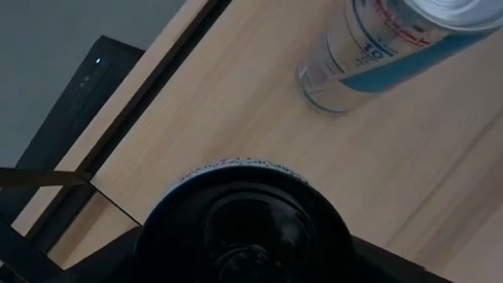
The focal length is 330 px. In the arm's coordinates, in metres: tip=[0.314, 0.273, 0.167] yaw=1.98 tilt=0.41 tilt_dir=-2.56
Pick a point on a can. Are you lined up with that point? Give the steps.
Can: at (389, 37)
Spot straight below the gripper: (245, 246)
Gap right in the picture ≈ 0.052 m
Gap up in the picture ≈ 0.073 m
Picture right, in the arm's axes = (cos(yaw), sin(yaw)) = (cos(1.98), sin(1.98)) = (-0.398, 0.917)
Picture up, in the arm's axes = (-sin(yaw), cos(yaw)) = (-0.917, -0.398)
Move = gap right × picture right + gap up × picture up = 0.052 × (-0.398, 0.917) + 0.073 × (-0.917, -0.398) = (-0.088, 0.019) m
Target = tip + move = (0.314, 0.273) + (-0.088, 0.019) = (0.226, 0.292) m
Distance to move = √((-0.088)² + 0.019²) = 0.090 m
Lined up (within 0.02 m)? 0.090 ≥ 0.02, so no
